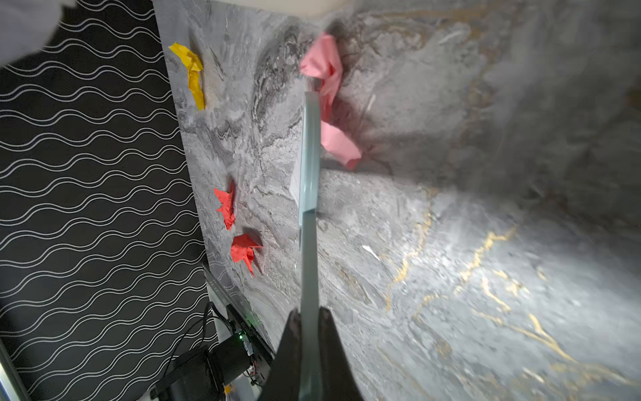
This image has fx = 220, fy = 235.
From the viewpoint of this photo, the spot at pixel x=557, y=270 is 9 cm away.
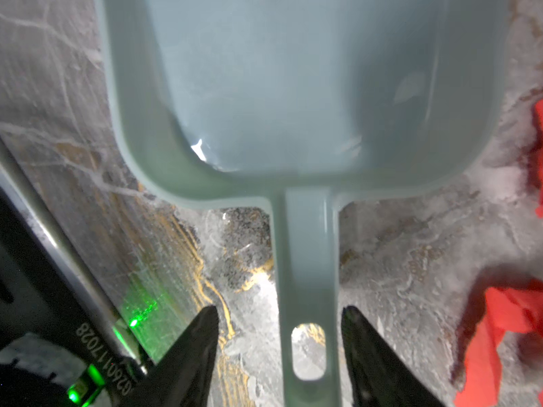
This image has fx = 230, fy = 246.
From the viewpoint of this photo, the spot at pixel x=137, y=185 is 10 cm away.
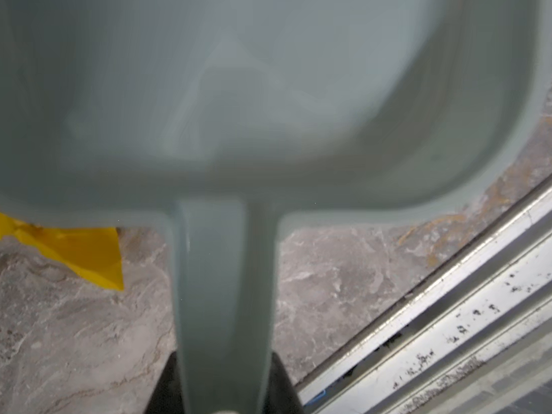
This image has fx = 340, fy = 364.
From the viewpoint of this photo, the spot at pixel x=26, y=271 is 16 cm away.
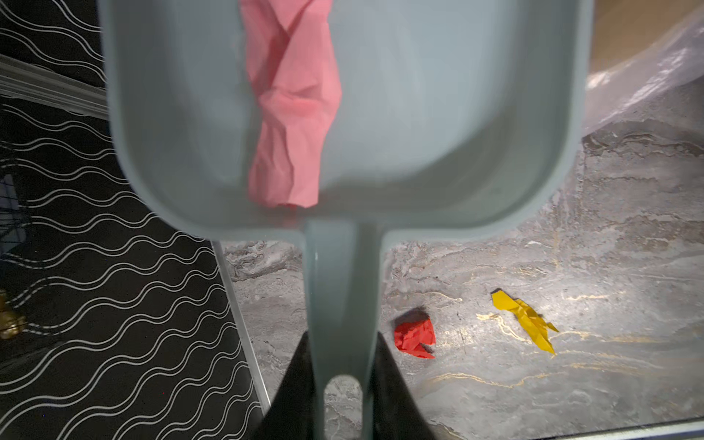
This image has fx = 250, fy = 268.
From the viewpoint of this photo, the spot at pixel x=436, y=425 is 39 cm away.
